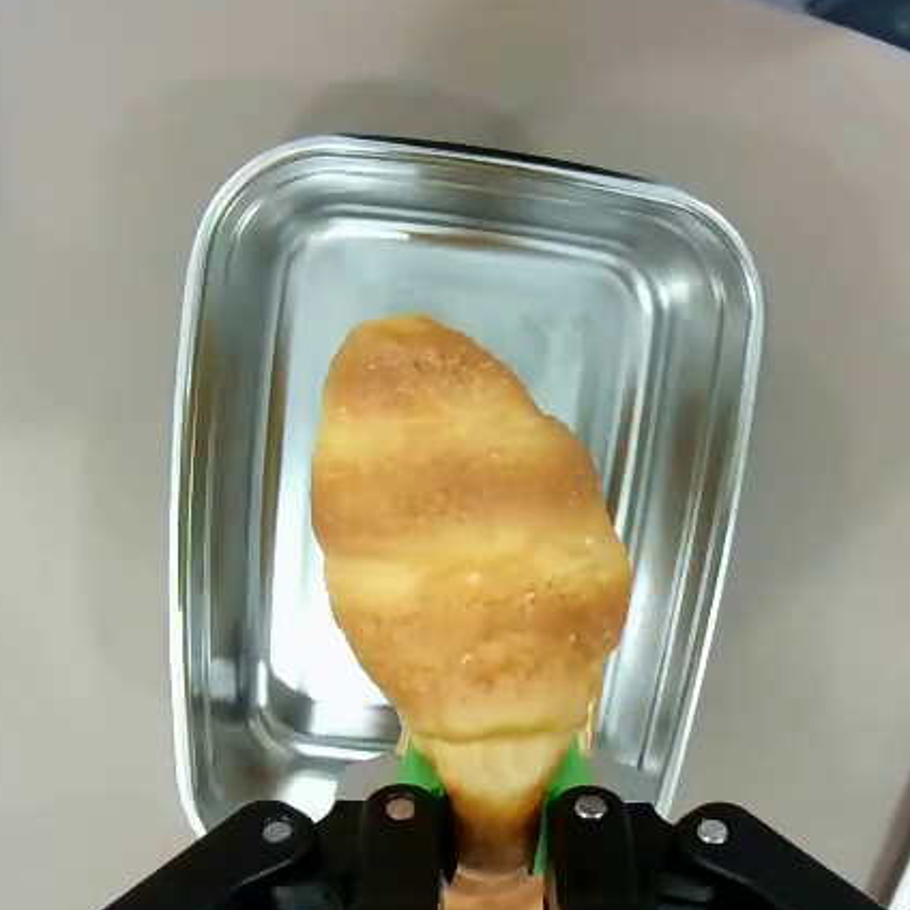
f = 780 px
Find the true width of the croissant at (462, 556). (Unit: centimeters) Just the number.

4.4

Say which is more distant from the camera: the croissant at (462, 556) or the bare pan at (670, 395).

bare pan

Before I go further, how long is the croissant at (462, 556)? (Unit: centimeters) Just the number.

7.3

